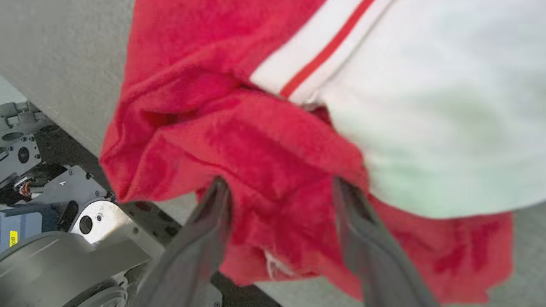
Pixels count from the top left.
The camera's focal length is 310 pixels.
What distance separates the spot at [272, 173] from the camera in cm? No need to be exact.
13 cm.
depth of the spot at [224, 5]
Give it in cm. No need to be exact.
13 cm.
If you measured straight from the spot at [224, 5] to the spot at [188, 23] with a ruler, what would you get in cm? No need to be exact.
2 cm.
